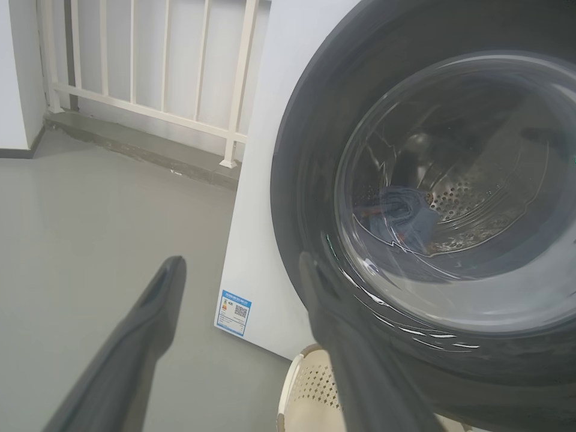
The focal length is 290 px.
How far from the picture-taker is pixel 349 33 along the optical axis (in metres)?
0.356

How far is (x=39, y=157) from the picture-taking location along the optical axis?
1213 millimetres

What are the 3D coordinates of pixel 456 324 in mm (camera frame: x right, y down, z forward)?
(260, 170, 472)

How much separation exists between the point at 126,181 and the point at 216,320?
0.869 metres

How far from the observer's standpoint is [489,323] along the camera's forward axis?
1.559ft

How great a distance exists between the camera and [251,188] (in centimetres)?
49.1

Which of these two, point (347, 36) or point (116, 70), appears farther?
point (116, 70)

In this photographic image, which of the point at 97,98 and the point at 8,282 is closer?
the point at 8,282

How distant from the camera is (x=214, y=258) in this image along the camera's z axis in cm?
89.8

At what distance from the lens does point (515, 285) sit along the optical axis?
46.7cm

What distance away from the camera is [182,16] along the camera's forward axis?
45.98 inches

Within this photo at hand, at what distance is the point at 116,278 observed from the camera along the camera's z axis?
2.348 ft

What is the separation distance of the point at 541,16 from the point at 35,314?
933 mm

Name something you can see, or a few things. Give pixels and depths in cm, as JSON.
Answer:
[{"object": "drum", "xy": [467, 198], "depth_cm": 44.0}]

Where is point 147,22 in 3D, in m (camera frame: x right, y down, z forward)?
(-0.591, -0.825, 1.198)

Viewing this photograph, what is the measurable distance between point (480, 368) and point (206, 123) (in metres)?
1.308

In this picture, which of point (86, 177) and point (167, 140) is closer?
point (86, 177)

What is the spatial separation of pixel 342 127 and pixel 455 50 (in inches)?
5.74
